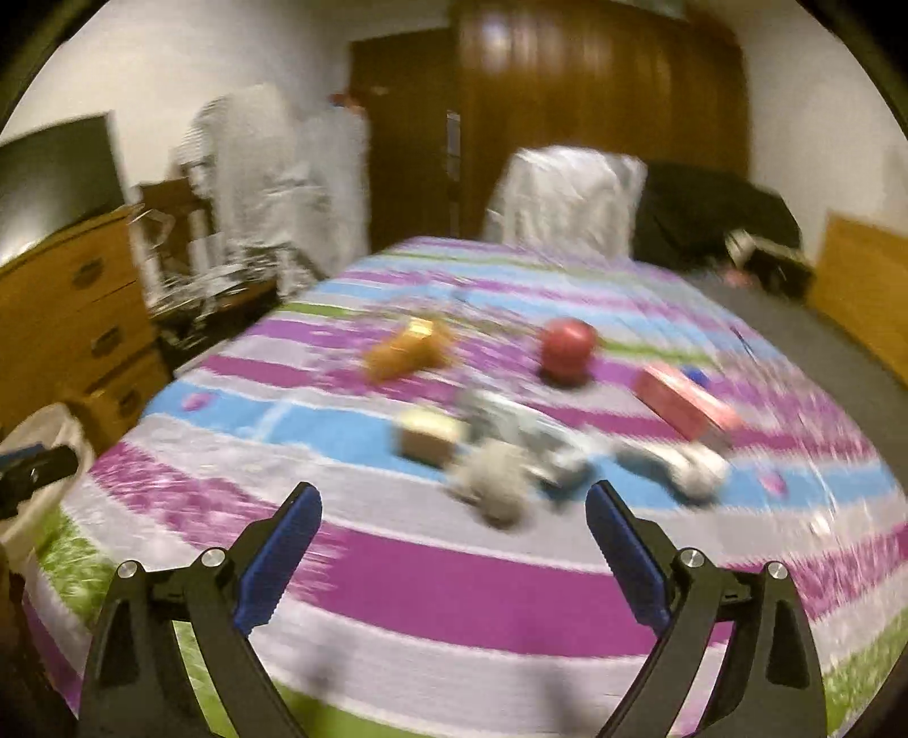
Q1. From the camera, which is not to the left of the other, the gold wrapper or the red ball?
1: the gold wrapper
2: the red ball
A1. 2

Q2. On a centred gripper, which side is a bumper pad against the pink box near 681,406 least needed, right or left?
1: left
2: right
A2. 1

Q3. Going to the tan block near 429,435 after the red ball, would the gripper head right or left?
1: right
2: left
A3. 2

